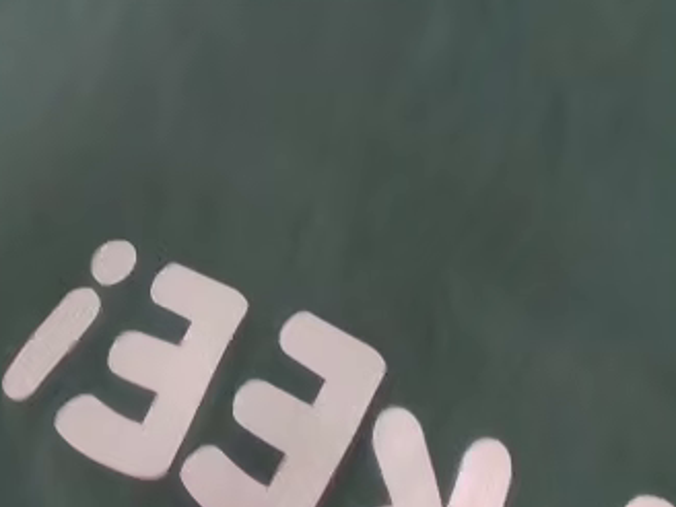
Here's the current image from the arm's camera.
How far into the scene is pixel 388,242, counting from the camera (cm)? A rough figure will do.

Its depth is about 31 centimeters.

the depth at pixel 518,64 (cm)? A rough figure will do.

It's 32 centimeters away.

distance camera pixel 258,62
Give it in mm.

353 millimeters from the camera.

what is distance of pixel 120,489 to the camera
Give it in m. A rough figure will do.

I'd estimate 0.31 meters.

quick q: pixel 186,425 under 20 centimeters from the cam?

nope

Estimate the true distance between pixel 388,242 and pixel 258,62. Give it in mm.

Around 73 millimeters.

